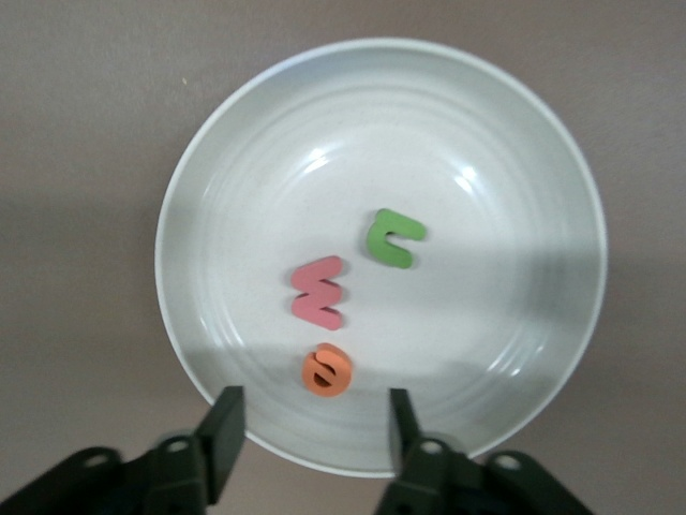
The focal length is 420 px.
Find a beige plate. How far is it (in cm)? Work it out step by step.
Pixel: (503, 161)
Endpoints: (160, 309), (599, 202)
Apparent span = sqrt((599 - 160)**2 + (309 - 202)**2) = 452 px
Physical span ~ 19.7 cm
Distance from the camera = focal length * physical span / apparent span = 420 * 19.7 / 452 = 18.3 cm
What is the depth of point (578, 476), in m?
0.23
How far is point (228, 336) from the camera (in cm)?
20.7
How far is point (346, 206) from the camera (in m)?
0.20
